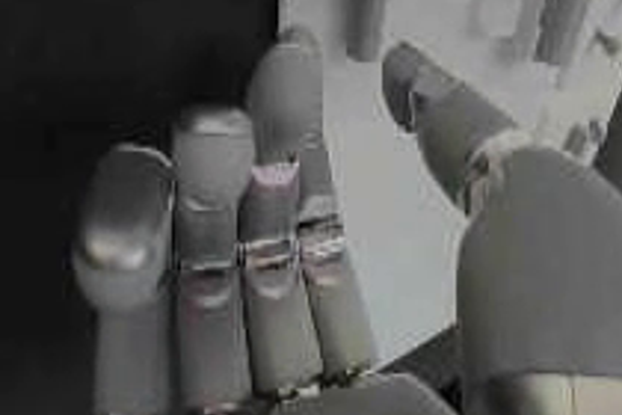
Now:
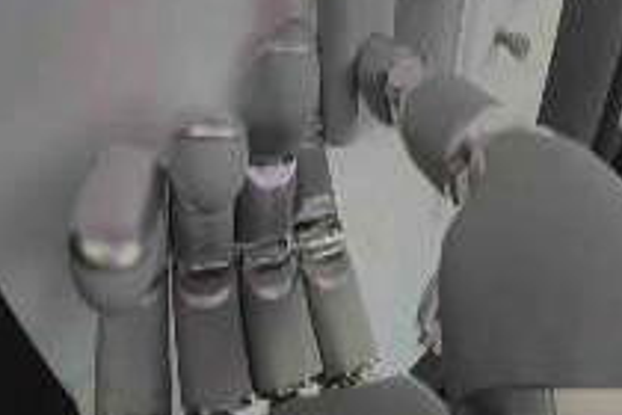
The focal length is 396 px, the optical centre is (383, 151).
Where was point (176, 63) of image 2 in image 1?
out of view
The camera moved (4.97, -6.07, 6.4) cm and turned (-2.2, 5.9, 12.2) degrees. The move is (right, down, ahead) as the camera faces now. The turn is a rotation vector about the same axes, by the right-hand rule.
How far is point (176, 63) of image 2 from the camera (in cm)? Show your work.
In image 1: out of view, so can't triangulate
Estimated depth ≈ 11.0 cm
